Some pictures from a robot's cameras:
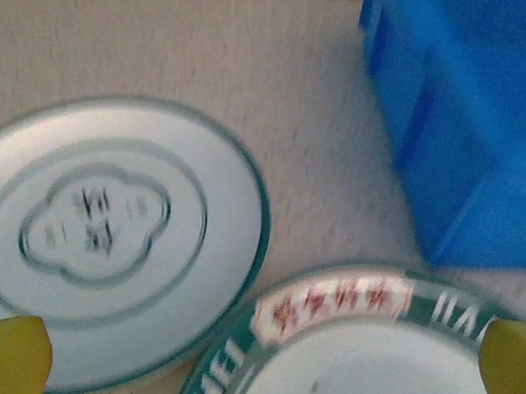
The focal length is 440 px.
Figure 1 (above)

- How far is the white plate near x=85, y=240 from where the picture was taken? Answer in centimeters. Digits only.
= 23.0
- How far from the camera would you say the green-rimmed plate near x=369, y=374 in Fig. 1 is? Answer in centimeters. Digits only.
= 18.9
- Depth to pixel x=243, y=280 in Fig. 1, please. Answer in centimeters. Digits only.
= 20.1
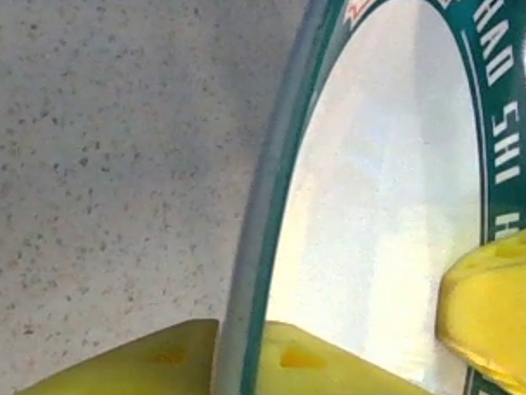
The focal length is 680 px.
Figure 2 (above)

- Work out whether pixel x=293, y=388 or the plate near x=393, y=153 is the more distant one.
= plate near x=393, y=153
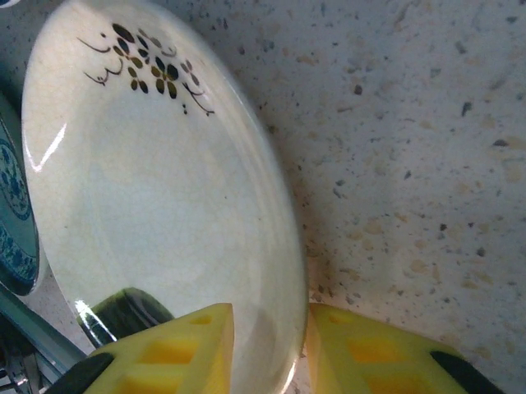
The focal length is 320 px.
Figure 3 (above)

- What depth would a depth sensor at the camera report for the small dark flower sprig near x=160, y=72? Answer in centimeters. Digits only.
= 10.0
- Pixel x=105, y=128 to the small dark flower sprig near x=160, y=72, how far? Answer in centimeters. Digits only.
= 4.7
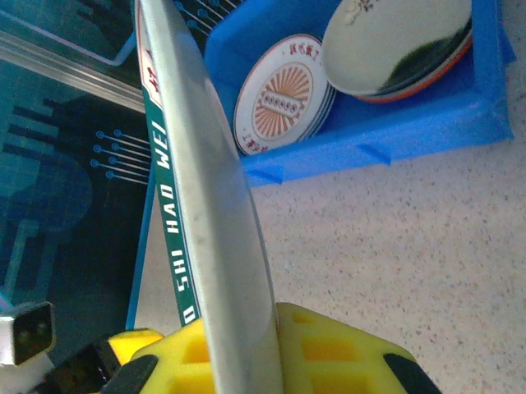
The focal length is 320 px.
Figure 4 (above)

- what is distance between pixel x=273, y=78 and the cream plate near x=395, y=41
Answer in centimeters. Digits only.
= 18.3
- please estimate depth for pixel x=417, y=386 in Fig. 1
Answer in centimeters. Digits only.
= 18.7
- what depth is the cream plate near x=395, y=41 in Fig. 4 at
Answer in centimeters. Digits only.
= 32.0
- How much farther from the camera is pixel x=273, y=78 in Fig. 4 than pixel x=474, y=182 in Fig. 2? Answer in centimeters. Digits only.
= 27.5
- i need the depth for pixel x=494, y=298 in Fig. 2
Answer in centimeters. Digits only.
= 17.9
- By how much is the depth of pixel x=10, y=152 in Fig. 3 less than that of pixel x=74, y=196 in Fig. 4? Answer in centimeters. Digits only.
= 52.9
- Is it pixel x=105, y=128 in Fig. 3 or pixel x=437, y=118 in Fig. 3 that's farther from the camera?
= pixel x=105, y=128 in Fig. 3
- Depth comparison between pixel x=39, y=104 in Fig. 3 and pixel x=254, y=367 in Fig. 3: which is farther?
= pixel x=39, y=104 in Fig. 3
